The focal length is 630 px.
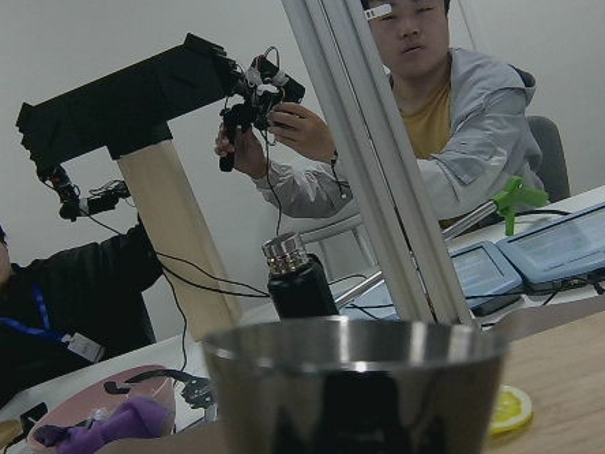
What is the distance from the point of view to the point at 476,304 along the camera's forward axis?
88.1cm

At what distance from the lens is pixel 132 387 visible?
822 mm

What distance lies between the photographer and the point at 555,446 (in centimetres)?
39.2

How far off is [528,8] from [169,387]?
6.790 ft

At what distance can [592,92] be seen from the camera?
93.69 inches

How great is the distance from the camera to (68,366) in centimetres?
141.4

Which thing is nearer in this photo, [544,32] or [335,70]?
[335,70]

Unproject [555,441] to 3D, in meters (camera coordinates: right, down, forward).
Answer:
(0.155, 0.131, 0.396)

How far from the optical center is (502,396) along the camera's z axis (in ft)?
1.477

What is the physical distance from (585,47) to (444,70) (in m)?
1.280

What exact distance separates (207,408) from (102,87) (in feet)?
2.161

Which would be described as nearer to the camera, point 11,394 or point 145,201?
point 145,201

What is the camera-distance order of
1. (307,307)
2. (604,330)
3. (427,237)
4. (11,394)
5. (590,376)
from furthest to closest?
(11,394) → (307,307) → (427,237) → (604,330) → (590,376)

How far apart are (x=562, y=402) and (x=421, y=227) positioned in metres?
0.189

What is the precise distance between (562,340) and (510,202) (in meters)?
0.634

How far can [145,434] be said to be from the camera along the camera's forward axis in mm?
752

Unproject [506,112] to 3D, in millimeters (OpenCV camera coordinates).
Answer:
(413, -233, 1294)

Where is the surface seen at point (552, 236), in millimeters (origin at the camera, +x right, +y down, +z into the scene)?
(395, 15, 1014)

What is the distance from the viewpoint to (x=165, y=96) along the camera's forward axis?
3.820 ft

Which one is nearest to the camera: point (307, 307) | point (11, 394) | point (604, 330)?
point (604, 330)

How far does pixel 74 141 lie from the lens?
1.196 metres

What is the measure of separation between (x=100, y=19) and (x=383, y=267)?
2.163 meters

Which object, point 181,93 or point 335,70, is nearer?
point 335,70
